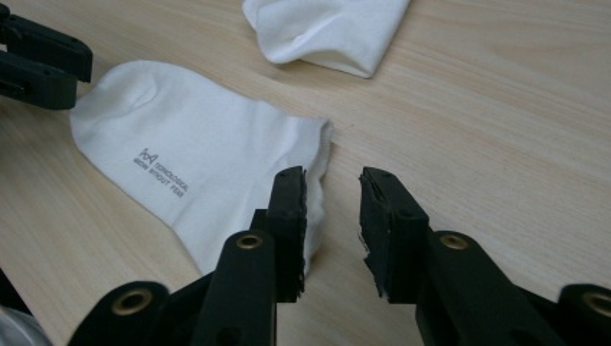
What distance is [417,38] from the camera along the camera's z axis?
182 millimetres

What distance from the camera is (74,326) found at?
140 millimetres

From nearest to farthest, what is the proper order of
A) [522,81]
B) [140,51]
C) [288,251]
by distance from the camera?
[288,251]
[522,81]
[140,51]

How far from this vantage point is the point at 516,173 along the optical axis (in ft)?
0.444

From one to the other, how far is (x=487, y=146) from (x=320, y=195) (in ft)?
0.263

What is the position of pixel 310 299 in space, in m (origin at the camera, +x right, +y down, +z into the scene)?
(0.002, 0.051, 0.127)

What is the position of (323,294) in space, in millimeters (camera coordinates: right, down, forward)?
(8, 50, 127)

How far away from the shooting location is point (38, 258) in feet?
0.524

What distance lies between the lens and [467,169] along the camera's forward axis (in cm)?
14.0

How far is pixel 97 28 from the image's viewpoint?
250mm

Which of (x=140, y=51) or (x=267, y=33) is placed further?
(x=140, y=51)

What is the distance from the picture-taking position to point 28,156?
19.6cm

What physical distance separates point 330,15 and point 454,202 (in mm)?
125

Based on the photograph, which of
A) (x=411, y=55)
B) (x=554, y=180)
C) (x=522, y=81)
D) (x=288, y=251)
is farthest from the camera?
(x=411, y=55)

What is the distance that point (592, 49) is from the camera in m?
0.157

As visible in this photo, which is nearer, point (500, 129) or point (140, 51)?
point (500, 129)

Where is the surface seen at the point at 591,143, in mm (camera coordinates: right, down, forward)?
(125, -13, 135)

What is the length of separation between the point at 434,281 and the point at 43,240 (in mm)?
194

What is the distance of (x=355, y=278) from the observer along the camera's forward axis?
5.02 inches

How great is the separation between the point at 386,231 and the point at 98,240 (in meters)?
0.152

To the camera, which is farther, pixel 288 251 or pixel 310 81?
pixel 310 81

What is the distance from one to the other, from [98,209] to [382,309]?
15.2 centimetres

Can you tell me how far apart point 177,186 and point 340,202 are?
0.275ft
